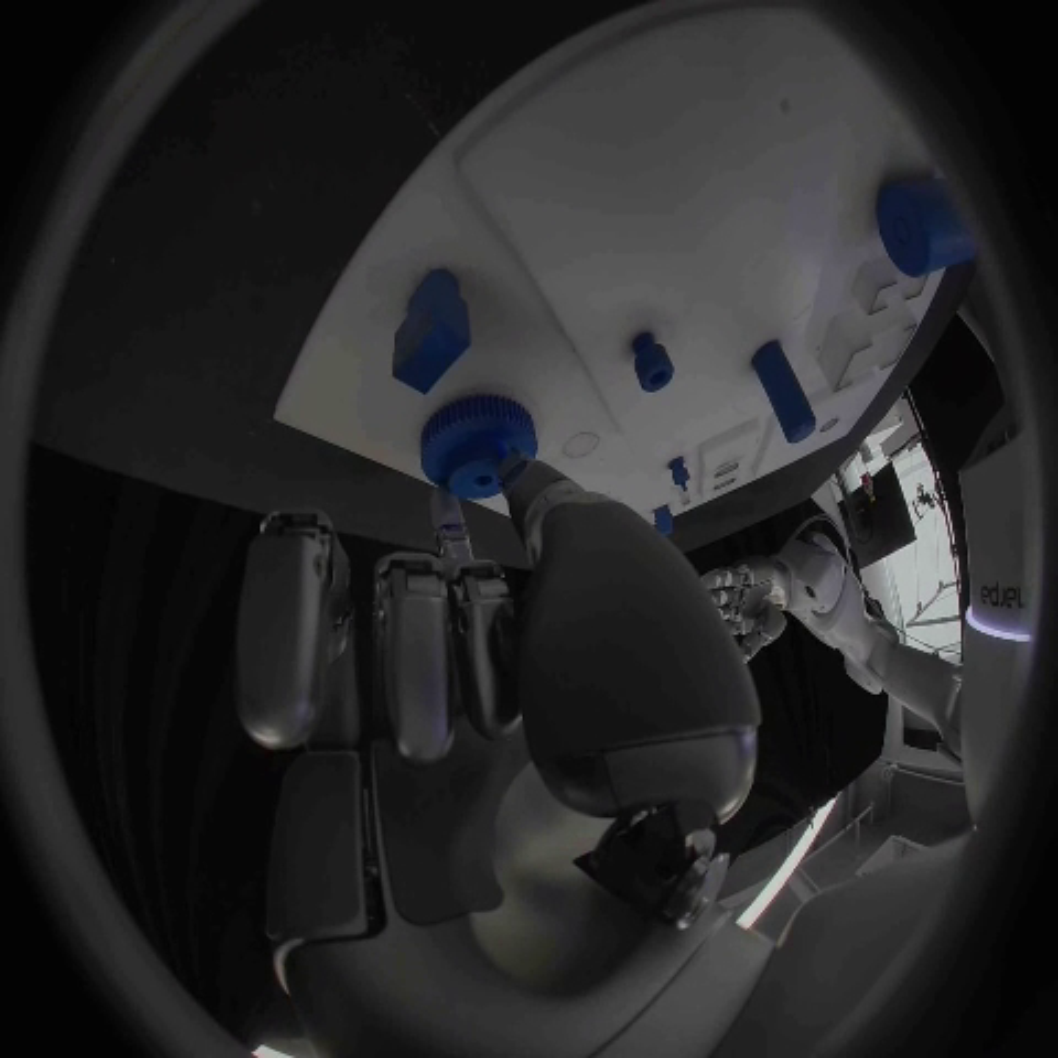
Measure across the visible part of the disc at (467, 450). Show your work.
Physical size ≈ 5.1 cm
Opposite edges: (435, 481), (517, 404)
Size in pixels = √((517 - 435)² + (481 - 404)²) = 112 px
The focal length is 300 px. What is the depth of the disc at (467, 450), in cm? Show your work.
Depth = focal length × physical size / size in pixels = 300 × 5.1 / 112 = 13.7 cm
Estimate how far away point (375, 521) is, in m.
0.214
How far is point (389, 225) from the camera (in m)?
0.060
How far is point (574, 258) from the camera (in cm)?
6.7
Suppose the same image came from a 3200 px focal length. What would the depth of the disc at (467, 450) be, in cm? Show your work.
Depth = focal length × physical size / size in pixels = 3200 × 5.1 / 112 = 145.7 cm
